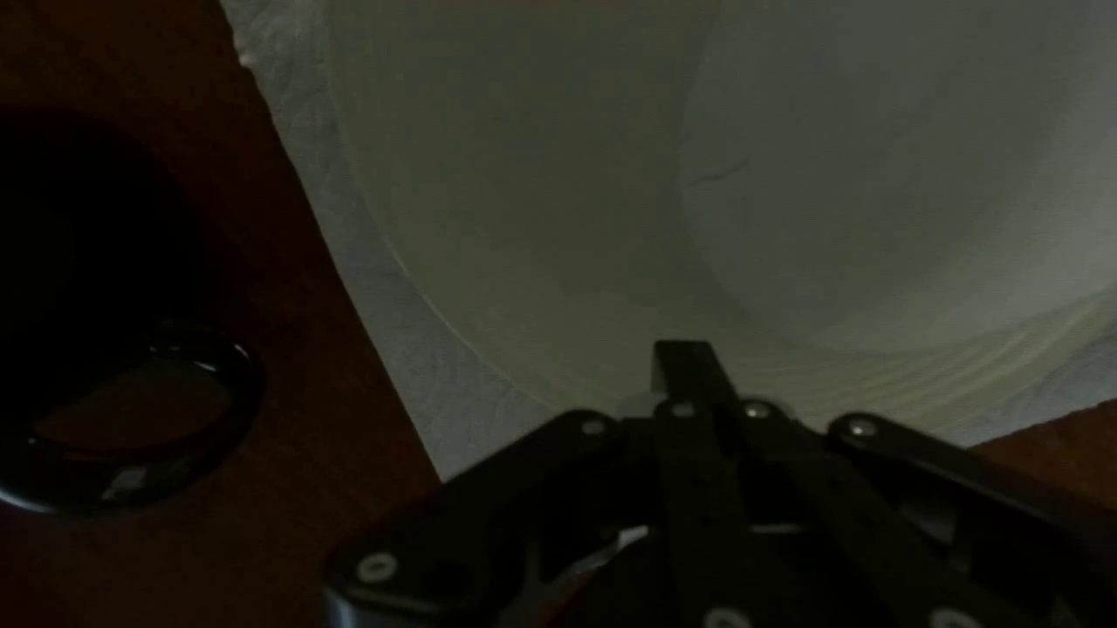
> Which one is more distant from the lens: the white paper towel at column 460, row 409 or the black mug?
I think the white paper towel.
